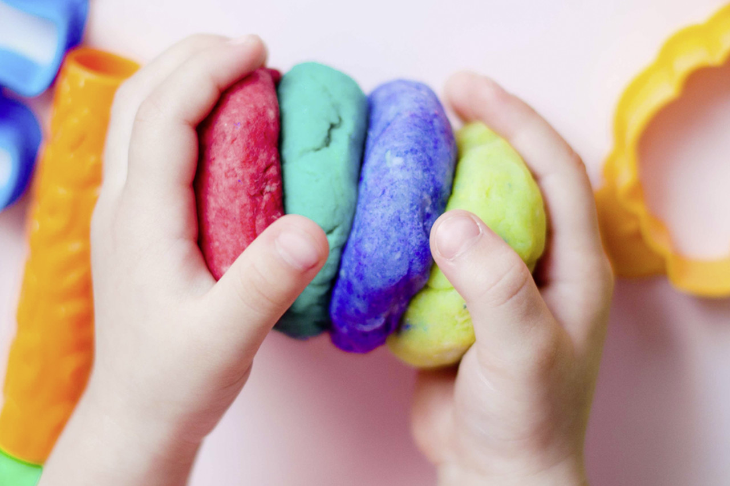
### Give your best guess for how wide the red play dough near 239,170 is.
0.018 m

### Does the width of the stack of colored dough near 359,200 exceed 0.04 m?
Yes

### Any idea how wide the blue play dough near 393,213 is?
0.017 m

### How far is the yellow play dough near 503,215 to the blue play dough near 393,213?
0.024 m

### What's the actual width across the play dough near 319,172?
0.017 m

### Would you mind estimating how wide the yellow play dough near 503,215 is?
0.023 m

